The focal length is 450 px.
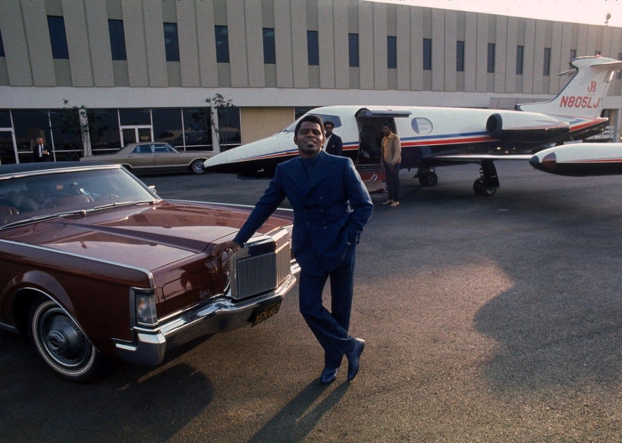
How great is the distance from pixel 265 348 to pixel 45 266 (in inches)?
69.9

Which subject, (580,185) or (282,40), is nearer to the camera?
(580,185)

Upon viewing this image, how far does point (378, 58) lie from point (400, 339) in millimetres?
26984

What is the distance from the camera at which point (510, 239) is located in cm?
725

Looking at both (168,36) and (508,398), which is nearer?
(508,398)

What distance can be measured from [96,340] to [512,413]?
2.71 m

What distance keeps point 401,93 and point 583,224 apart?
878 inches

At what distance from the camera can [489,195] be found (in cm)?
1189

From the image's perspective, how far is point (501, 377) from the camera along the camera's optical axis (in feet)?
10.7

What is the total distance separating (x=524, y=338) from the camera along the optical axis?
383cm

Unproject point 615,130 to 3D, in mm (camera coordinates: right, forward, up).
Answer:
(25249, 37594, 7557)

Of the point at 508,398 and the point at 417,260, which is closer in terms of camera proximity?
the point at 508,398

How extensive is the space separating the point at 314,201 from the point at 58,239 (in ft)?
6.65

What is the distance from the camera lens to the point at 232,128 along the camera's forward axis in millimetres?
26219

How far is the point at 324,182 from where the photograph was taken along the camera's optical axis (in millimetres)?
2994

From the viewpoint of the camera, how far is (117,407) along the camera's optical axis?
304cm

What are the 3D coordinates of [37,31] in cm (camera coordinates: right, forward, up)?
(-1324, 2191, 918)

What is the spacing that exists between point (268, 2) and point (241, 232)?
2569 centimetres

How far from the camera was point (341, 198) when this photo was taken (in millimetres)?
3025

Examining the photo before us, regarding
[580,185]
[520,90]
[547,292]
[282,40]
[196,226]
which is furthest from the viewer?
[520,90]

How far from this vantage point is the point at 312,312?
10.2ft

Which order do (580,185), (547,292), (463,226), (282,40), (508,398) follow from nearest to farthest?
1. (508,398)
2. (547,292)
3. (463,226)
4. (580,185)
5. (282,40)

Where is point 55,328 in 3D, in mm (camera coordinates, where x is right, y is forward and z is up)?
(-1896, 3357, -795)
